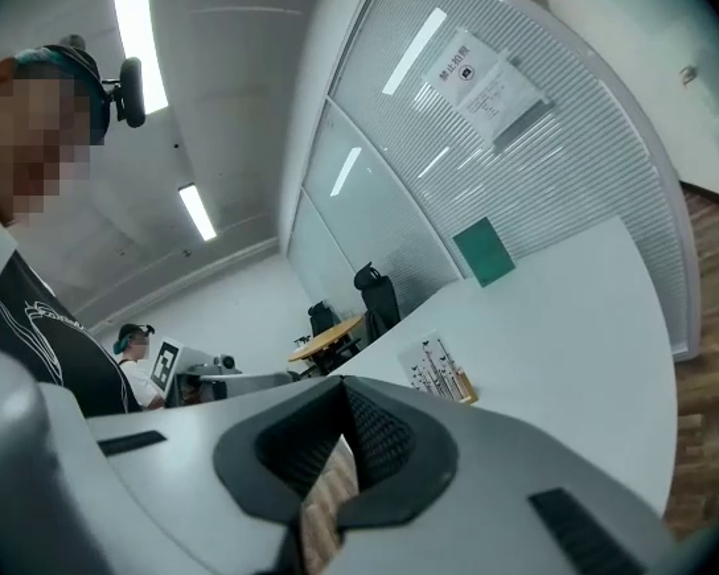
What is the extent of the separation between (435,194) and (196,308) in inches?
186.84

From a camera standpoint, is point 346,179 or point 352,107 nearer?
point 352,107

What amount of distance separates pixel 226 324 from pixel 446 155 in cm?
454.0

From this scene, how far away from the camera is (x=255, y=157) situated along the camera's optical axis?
2.663 m

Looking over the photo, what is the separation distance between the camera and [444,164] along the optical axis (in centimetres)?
91.4

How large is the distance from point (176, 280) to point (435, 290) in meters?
4.356

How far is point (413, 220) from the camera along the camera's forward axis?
1278 millimetres

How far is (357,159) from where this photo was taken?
4.464 feet

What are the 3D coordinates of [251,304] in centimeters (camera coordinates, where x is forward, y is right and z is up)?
(393.2, -230.4, -38.3)

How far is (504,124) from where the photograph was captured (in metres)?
0.588

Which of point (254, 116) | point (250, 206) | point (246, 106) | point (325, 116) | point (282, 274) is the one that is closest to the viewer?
point (325, 116)

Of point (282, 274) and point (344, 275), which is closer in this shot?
point (344, 275)

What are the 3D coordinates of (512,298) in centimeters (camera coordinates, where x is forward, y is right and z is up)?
(55.9, 49.0, -3.7)

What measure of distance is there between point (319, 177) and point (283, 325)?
3192mm

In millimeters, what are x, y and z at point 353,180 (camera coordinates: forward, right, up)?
(1515, -42, 881)

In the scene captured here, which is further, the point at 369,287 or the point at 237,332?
the point at 237,332

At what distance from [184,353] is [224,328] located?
443.8 cm

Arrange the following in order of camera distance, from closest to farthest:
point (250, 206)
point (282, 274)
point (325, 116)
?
point (325, 116) → point (250, 206) → point (282, 274)

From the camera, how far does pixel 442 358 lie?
33.4cm

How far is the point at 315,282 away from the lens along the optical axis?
347.8 centimetres

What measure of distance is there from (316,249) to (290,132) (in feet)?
4.994

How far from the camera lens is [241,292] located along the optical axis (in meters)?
3.910

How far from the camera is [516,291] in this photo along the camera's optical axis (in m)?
0.580
